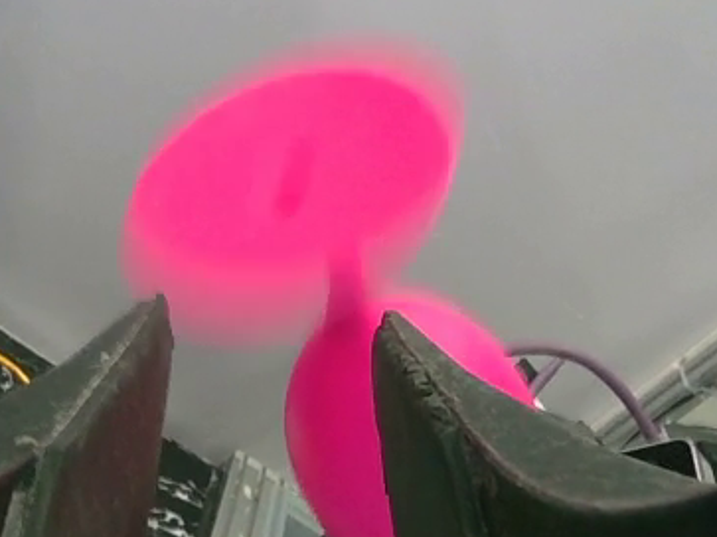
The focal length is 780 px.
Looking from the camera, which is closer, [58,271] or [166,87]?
[166,87]

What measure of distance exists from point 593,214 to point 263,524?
1.702 ft

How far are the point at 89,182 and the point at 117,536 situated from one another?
771mm

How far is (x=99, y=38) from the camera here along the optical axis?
73.9cm

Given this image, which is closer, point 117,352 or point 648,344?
point 117,352

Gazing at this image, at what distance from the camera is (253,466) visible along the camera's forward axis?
0.995 metres

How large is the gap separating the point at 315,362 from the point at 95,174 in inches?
26.29

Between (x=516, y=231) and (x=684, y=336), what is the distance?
22.7cm

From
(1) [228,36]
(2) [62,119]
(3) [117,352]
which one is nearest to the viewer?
(3) [117,352]

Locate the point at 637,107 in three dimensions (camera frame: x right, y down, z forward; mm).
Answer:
(261, -152, 750)

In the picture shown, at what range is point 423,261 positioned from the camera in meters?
0.840

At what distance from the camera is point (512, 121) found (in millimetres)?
759

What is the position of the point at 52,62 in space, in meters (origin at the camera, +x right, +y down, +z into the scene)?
(-0.313, -0.211, 0.753)

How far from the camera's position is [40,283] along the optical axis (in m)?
0.881

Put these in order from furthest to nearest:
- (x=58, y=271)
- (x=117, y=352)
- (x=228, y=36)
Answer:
(x=58, y=271), (x=228, y=36), (x=117, y=352)

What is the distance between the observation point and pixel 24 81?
2.509 feet

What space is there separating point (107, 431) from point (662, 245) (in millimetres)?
805

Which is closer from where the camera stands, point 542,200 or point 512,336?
point 542,200

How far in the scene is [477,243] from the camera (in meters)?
0.827

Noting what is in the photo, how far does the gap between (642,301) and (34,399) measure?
837mm

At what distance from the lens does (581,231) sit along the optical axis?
81.7 centimetres

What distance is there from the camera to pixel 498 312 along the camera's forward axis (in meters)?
0.870

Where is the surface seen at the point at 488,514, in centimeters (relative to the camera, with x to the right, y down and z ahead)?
(1.1, 2.1, 7.0)
